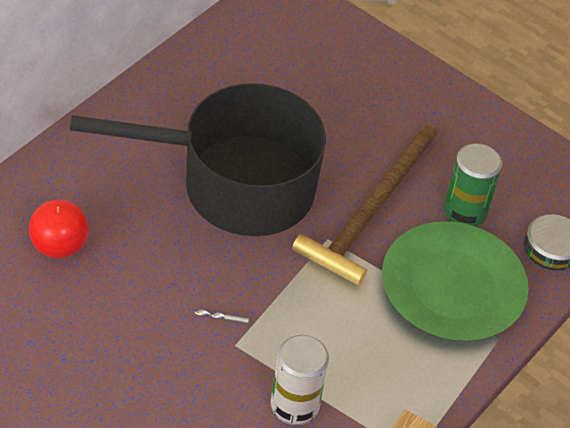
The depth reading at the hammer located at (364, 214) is 2.29 metres.
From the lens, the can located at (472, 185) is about 2.25 metres away.
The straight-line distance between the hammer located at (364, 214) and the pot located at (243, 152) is 0.22 metres.
